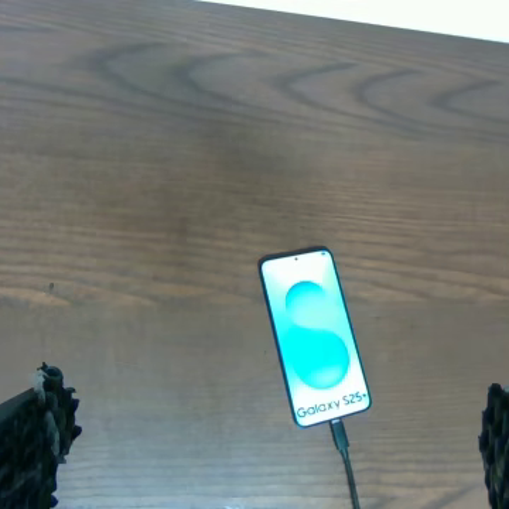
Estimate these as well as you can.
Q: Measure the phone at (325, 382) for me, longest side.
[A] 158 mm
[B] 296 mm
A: [A] 158 mm
